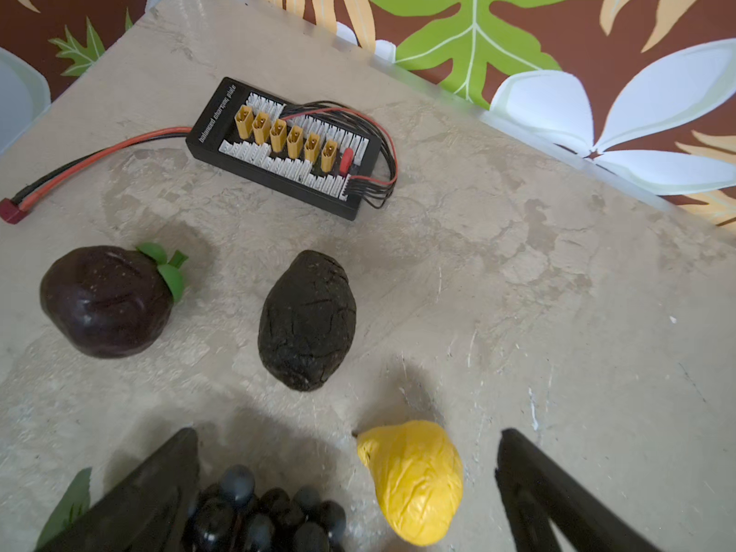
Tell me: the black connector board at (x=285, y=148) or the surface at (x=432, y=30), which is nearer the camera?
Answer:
The black connector board at (x=285, y=148)
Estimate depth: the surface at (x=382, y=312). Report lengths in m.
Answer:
Roughly 0.230m
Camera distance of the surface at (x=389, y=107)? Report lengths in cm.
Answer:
Roughly 28.7cm
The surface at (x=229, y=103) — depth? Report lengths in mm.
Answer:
Roughly 236mm
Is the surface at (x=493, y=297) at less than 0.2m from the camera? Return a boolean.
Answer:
False
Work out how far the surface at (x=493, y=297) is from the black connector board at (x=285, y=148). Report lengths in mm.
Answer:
Roughly 197mm
